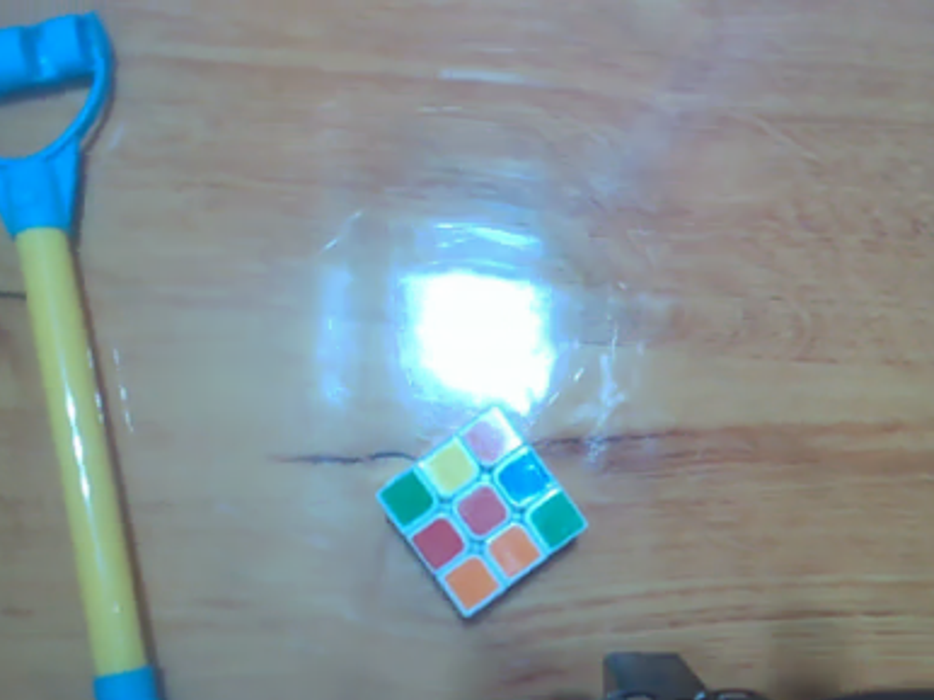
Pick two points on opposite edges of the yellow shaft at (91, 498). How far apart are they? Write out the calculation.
True span: about 17.3 cm
Edges: (41, 227), (123, 670)
Span in the image = sqrt((123 - 41)^2 + (670 - 227)^2) = 451 px
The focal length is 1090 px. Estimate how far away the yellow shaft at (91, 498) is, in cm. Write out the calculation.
Depth = focal length * true span / span in the image = 1090 * 17.3 / 451 = 41.8 cm
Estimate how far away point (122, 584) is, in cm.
42.1
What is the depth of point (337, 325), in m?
0.446
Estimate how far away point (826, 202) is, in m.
0.446
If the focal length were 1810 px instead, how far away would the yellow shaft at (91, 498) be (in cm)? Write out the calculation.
Depth = focal length * true span / span in the image = 1810 * 17.3 / 451 = 69.4 cm
